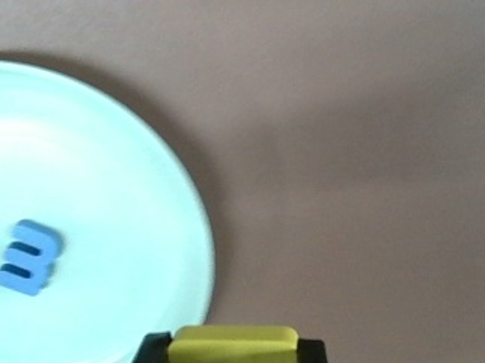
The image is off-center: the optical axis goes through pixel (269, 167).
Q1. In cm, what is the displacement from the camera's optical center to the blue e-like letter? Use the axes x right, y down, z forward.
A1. (-12.2, 4.6, 29.6)

